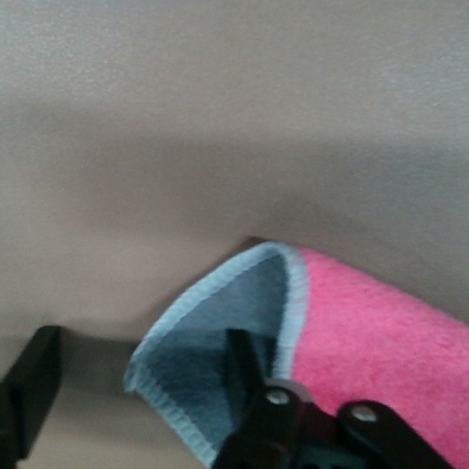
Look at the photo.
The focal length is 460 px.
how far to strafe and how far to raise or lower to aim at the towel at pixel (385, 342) right: 7.4 cm; up: 1.6 cm
